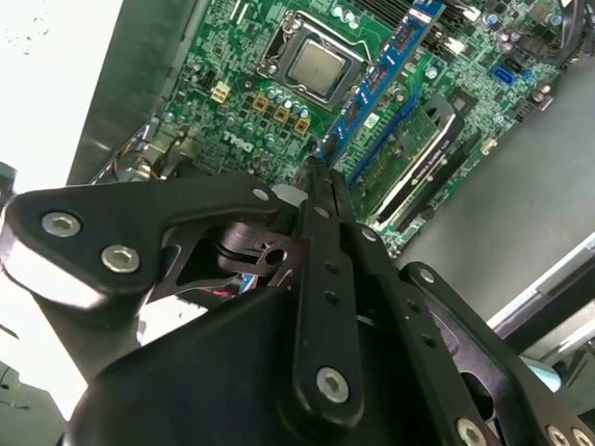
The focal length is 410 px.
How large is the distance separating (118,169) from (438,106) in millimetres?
221

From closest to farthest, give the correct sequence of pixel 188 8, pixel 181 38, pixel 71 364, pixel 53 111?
pixel 71 364 < pixel 53 111 < pixel 188 8 < pixel 181 38

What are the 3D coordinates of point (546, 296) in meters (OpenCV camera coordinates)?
(0.129, 0.038, 0.215)

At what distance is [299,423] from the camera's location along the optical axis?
0.063 meters

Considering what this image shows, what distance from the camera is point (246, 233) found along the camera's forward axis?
4.43 inches

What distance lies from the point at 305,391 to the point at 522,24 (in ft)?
1.026

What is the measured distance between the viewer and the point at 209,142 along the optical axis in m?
0.338

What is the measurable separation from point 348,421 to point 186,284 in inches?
2.29

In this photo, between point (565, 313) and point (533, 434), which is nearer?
point (533, 434)

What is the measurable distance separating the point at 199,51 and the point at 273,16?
0.198 feet

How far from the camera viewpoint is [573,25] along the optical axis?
22.6 cm

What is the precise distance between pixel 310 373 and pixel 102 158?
0.737 feet

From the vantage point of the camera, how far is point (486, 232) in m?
0.303

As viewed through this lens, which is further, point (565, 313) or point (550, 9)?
point (550, 9)

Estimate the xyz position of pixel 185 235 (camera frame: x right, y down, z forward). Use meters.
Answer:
(-0.026, 0.003, 0.097)

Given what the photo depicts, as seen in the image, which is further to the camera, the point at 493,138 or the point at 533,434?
the point at 493,138

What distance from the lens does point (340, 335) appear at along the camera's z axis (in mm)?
77

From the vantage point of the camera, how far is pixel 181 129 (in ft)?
1.089

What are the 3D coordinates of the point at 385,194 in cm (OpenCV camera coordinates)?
(5.9, -1.9, 28.0)

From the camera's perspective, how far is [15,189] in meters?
0.202

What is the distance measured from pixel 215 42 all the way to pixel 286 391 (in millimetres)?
285

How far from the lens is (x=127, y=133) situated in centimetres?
28.0

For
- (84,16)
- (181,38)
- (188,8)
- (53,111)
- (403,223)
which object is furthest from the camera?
(403,223)
